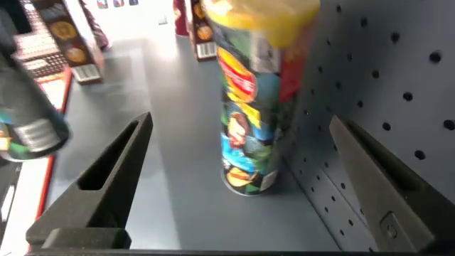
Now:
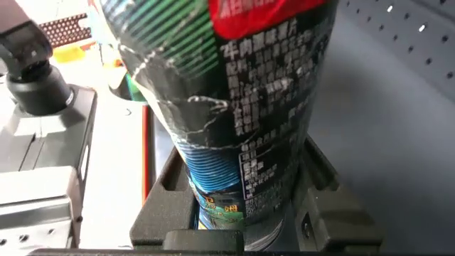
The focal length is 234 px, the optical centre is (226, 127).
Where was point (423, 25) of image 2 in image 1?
hidden
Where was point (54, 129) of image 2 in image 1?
out of view
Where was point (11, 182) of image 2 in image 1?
out of view
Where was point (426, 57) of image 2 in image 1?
hidden
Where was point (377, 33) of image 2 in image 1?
hidden
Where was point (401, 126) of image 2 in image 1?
hidden
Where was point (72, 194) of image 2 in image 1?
out of view
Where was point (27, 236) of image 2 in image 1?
out of view
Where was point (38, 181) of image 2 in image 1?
out of view
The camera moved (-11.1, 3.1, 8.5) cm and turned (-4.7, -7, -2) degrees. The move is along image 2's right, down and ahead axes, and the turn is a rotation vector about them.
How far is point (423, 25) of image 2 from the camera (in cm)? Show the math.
In image 1: hidden, so can't triangulate
Depth ≈ 24.8 cm
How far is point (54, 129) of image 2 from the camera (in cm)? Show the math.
In image 1: out of view, so can't triangulate
Depth ≈ 40.3 cm
